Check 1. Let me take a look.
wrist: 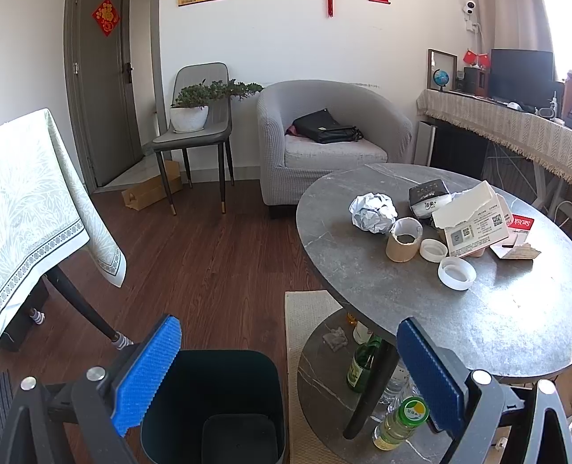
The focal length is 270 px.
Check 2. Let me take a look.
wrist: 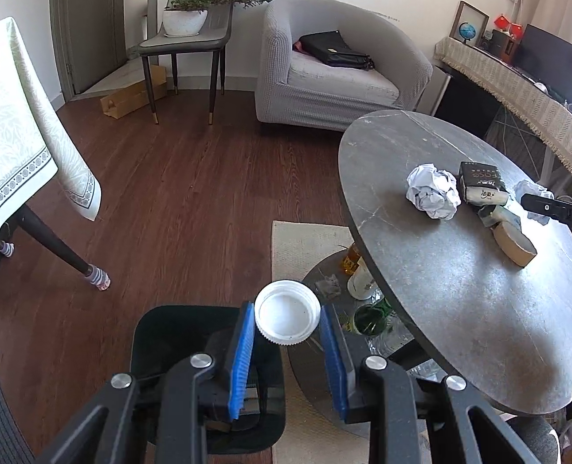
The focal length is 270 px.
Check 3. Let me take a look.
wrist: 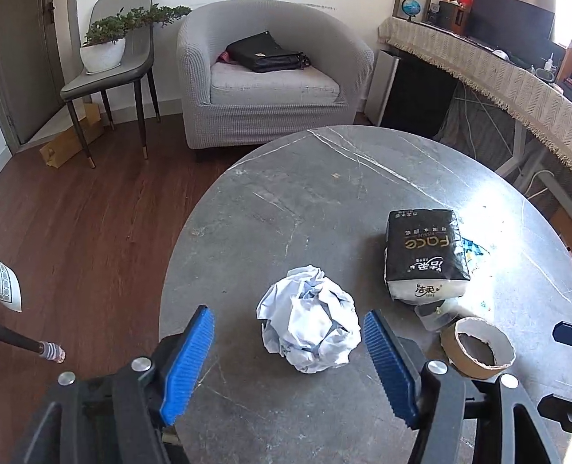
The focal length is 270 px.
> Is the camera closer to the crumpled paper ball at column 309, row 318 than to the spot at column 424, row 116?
yes
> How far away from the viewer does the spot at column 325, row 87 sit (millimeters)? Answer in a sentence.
The distance from the camera to the spot at column 325, row 87 is 910 millimeters.
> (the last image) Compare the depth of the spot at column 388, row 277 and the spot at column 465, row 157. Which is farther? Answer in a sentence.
Between the spot at column 388, row 277 and the spot at column 465, row 157, the more distant from the lens is the spot at column 465, row 157.
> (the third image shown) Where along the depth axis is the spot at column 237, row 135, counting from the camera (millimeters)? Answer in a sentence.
From where the picture was taken, the spot at column 237, row 135 is about 977 millimeters away.
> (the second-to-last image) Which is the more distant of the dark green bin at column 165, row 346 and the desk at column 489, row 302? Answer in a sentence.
Depth comparison of the dark green bin at column 165, row 346 and the desk at column 489, row 302: the farther is the dark green bin.
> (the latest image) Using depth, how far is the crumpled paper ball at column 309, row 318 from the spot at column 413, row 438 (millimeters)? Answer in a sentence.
The segment joining the crumpled paper ball at column 309, row 318 and the spot at column 413, row 438 has a length of 100 millimeters.
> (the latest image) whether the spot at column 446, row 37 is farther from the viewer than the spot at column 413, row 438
yes
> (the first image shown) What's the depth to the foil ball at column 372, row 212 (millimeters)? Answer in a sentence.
The z-distance from the camera to the foil ball at column 372, row 212 is 278 millimeters.
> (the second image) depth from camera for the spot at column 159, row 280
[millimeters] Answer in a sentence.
Seen from the camera, the spot at column 159, row 280 lies at a depth of 697 millimeters.
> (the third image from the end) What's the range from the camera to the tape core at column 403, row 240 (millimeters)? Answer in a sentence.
From where the picture was taken, the tape core at column 403, row 240 is about 268 millimeters away.
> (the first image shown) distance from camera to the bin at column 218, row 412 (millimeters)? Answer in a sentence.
The distance between the lens and the bin at column 218, row 412 is 548 millimeters.
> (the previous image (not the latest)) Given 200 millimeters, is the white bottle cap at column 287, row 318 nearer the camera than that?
yes
